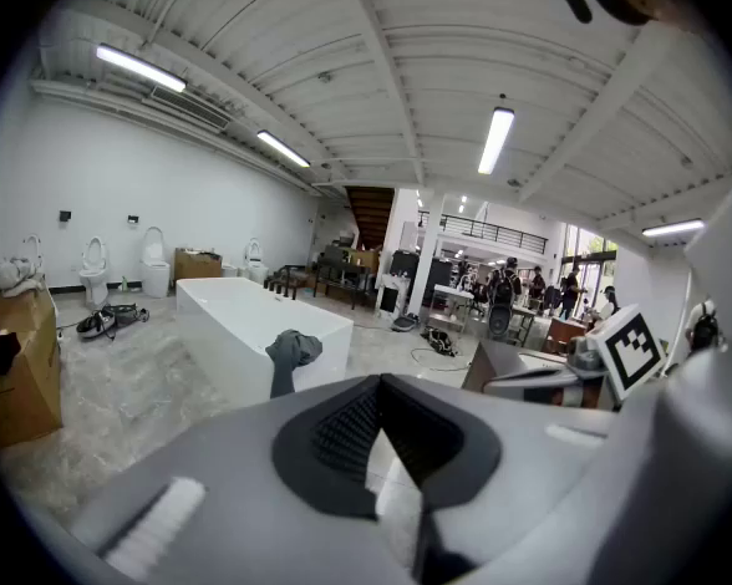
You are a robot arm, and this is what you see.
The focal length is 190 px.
The image puts the point at (215,401) at a depth of 3.0 feet.
The Euclidean distance from the point at (290,188) to the point at (319,120) measures 8.0 feet.
From the viewpoint of this photo, the point at (316,300) is 11.5 feet away.
The distance of the point at (437,117) from the point at (316,300) is about 11.2 feet.
Along the viewing axis, the point at (369,194) lies beyond the point at (319,120) by 7.1 feet.
Between the point at (298,157) and the point at (437,117), the more distant from the lens is the point at (298,157).
The distance separating the point at (215,401) and the point at (298,157) is roughly 11.2 feet.
The distance from the camera to the point at (290,188) is 13.5 feet.
